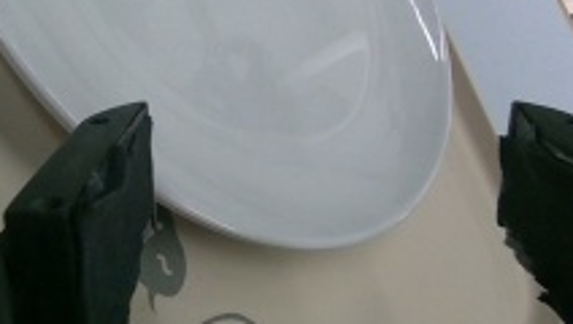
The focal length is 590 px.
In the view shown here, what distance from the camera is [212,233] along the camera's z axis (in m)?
0.161

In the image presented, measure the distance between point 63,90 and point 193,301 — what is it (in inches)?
2.43

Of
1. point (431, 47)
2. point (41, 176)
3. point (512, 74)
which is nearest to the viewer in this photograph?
point (41, 176)

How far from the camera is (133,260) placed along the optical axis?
8.9 cm

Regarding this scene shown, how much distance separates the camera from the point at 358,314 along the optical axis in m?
0.190

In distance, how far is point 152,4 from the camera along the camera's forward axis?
0.565ft

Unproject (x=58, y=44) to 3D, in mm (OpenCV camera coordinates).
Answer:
(-59, -30, 147)

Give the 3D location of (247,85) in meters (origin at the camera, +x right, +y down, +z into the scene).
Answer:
(-0.013, -0.025, 0.188)

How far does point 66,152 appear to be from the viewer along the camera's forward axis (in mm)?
82

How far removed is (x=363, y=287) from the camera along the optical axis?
195 millimetres

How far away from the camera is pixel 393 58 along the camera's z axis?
246 mm

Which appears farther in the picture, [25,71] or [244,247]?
[244,247]

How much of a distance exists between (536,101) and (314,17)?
0.202m

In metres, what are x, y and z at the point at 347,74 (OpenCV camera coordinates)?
(0.023, -0.034, 0.225)

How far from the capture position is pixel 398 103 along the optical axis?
0.767 ft

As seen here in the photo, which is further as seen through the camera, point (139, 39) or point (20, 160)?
point (139, 39)

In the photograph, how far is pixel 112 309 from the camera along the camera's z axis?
8.0 cm

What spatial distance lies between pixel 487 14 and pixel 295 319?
10.02 inches

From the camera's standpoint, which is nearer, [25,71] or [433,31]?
[25,71]

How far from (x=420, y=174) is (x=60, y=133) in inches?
4.77

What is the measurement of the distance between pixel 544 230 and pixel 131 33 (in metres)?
0.121

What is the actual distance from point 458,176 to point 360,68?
0.066m

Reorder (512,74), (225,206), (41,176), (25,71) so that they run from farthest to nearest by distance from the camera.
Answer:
(512,74), (225,206), (25,71), (41,176)
